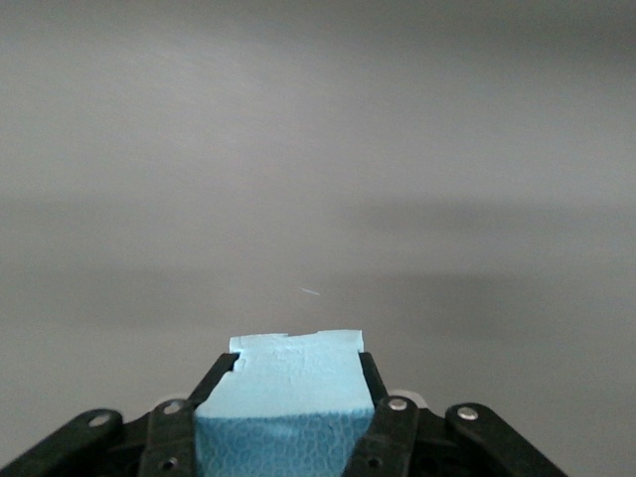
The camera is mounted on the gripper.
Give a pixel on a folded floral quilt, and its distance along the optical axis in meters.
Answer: Not visible
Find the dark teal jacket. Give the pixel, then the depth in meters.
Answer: Can't see any dark teal jacket
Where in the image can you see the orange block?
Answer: Not in this picture
